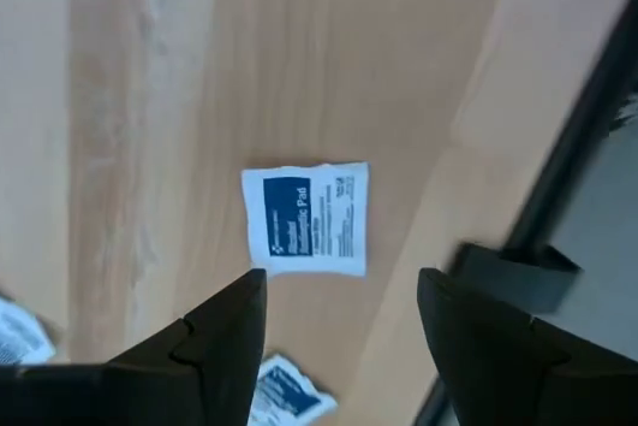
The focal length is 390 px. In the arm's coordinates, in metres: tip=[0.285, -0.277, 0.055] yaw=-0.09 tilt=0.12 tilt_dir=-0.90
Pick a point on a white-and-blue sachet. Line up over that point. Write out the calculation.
White-and-blue sachet: pixel (306, 218)
Spot straight below the gripper: (320, 207)
Offset right in the image ≈ -0.006 m
Offset up in the image ≈ -0.005 m
Image right, in the arm's axes = (cos(yaw), sin(yaw)) = (cos(-0.09), sin(-0.09)) = (0.996, -0.090)
Image up, in the arm's axes = (-sin(yaw), cos(yaw)) = (0.090, 0.996)
Move = offset right * image right + offset up * image up = -0.006 * (0.996, -0.090) + (-0.005) * (0.090, 0.996) = (-0.006, -0.004) m
Target = tip + move = (0.285, -0.277) + (-0.006, -0.004) = (0.279, -0.281) m
Distance to move = sqrt((-0.006)^2 + (-0.004)^2) = 0.007 m
Lined up before the move (within 0.02 m)? 0.007 < 0.02, so yes
